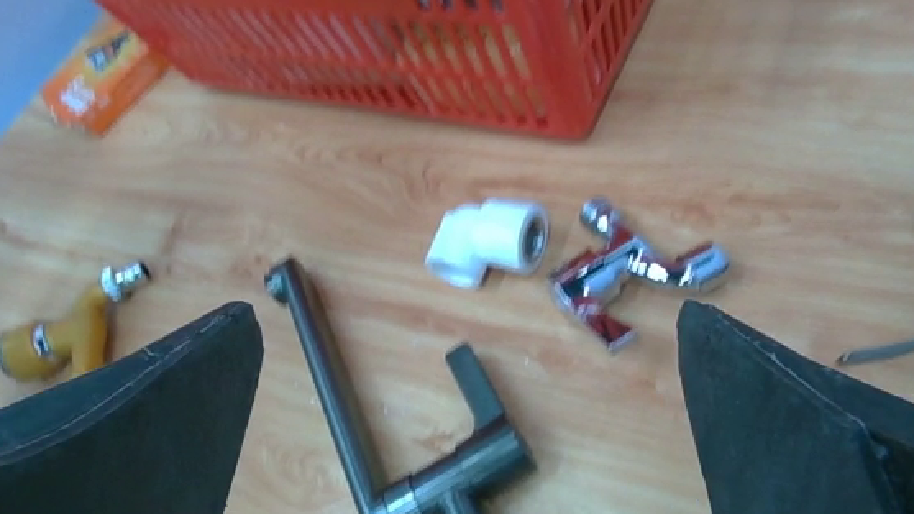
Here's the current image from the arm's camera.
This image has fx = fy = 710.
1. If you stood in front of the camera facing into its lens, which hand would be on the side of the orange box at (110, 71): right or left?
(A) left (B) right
(B) right
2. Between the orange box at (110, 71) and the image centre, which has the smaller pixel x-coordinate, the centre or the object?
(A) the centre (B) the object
(B) the object
